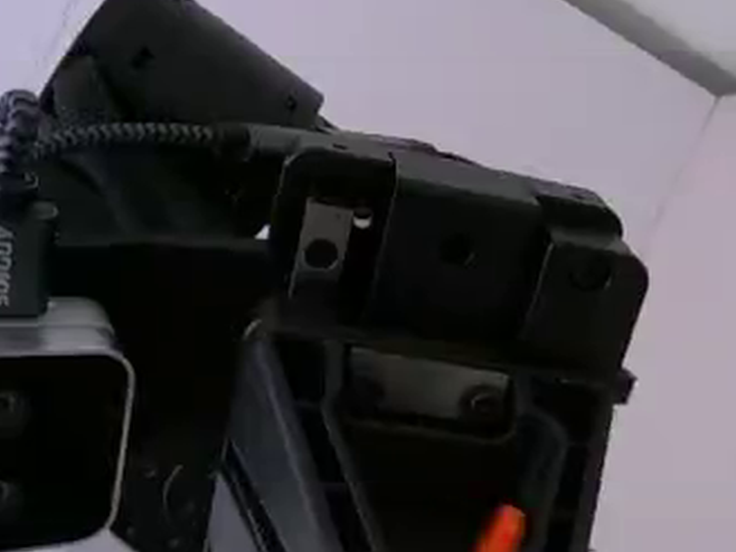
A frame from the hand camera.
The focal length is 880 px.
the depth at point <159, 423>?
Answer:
18 cm
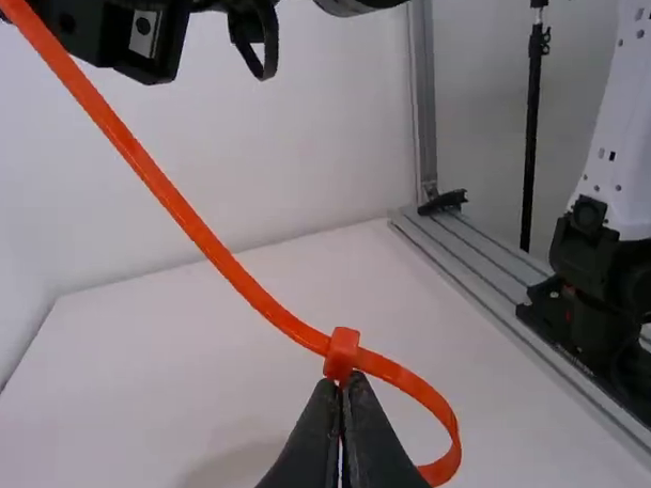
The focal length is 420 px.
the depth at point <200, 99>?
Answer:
76 cm
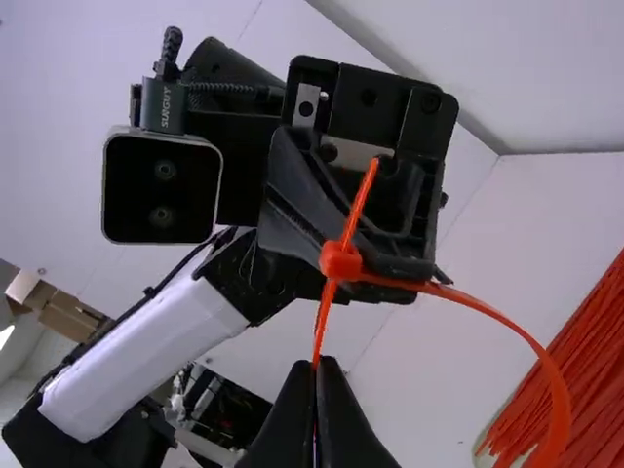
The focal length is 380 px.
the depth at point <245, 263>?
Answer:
25 cm
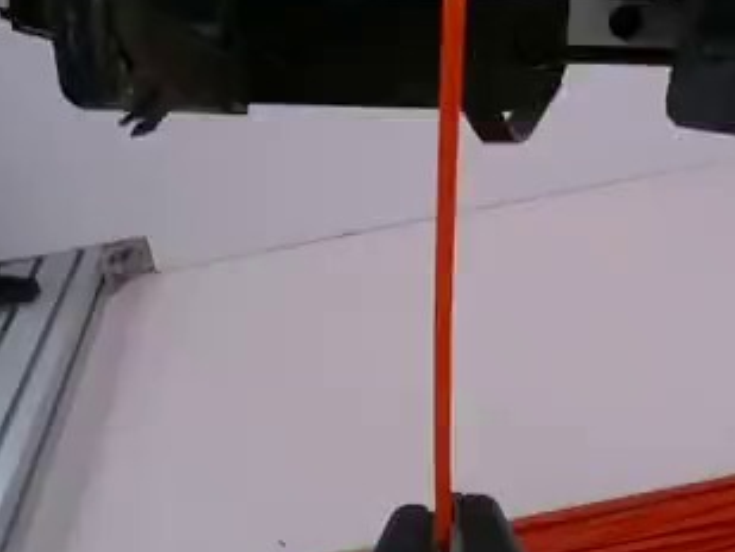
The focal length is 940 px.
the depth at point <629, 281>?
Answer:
75 cm
